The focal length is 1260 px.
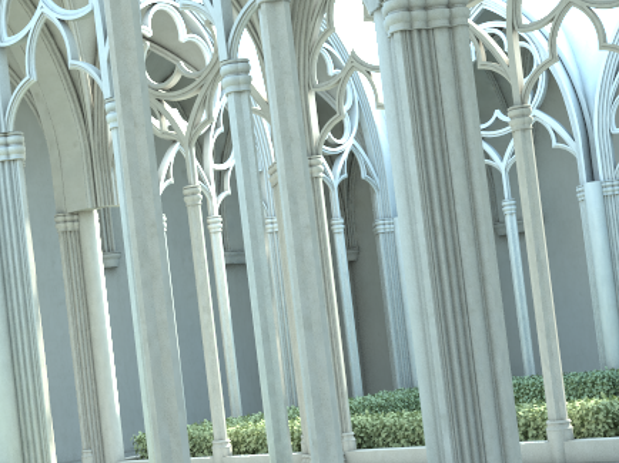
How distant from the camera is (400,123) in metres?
8.73

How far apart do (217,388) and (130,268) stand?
5.82 m

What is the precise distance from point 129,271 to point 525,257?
18.1 m

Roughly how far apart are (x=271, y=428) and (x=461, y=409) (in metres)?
1.75

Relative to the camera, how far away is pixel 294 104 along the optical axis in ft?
24.1

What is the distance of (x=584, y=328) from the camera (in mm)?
26637

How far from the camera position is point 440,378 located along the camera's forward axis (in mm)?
8324

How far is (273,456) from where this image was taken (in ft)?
31.1

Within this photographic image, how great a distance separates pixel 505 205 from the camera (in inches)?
904

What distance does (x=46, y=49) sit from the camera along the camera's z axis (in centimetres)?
1687

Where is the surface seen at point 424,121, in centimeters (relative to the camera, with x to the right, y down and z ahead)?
(75, -72, 851)

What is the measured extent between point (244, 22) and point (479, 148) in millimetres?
2215

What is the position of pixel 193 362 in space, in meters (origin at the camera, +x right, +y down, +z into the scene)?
(-2.32, 2.62, 25.12)

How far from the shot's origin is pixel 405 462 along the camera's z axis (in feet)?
46.6

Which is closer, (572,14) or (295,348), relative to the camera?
(295,348)

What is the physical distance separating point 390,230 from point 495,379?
1527 cm

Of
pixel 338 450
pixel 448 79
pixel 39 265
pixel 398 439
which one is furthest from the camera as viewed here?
pixel 39 265

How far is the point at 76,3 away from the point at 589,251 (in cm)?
1006

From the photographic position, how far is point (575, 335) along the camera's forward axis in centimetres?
2674

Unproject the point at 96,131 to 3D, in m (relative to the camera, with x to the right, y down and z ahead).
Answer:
(-2.89, -1.36, 17.11)

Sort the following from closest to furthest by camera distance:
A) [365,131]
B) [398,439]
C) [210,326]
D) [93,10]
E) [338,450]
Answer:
[338,450] → [93,10] → [398,439] → [210,326] → [365,131]

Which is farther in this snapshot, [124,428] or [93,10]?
[124,428]

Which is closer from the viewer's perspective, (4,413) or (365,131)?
(4,413)
